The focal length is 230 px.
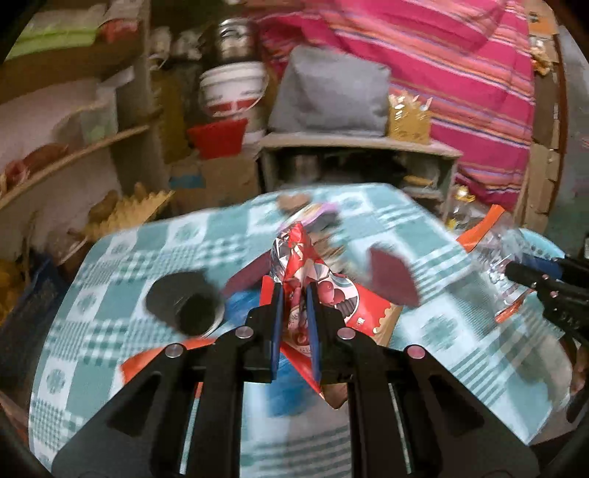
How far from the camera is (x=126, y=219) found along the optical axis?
57.0 cm

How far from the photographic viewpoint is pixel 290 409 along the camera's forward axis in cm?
14.8

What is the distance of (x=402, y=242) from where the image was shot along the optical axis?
32.6 cm

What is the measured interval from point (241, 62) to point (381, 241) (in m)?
0.886

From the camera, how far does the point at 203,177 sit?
0.712 meters

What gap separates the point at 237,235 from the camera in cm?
37.4

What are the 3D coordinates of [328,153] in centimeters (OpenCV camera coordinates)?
(14.4, -33.8, 90.2)

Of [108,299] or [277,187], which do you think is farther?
[277,187]

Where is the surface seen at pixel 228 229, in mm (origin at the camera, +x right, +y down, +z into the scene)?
(-115, -7, 389)

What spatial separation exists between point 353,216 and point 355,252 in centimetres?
10.4

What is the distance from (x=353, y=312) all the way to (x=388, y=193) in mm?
410

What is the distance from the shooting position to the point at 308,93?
745mm

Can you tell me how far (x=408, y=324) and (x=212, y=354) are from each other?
214 millimetres

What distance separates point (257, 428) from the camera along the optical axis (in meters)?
0.133

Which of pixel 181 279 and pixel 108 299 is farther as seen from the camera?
pixel 108 299

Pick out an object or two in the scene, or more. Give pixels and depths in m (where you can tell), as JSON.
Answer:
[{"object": "red foil snack wrapper", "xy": [306, 265], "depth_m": 0.127}, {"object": "checked tablecloth", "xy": [122, 265], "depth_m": 0.316}, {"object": "low cabinet", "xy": [361, 162], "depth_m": 0.955}, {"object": "black round lid", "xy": [184, 302], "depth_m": 0.189}, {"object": "maroon card", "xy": [392, 276], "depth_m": 0.244}, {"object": "striped cloth", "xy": [460, 74]}]

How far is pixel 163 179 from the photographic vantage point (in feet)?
2.319

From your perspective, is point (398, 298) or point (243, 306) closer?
point (243, 306)
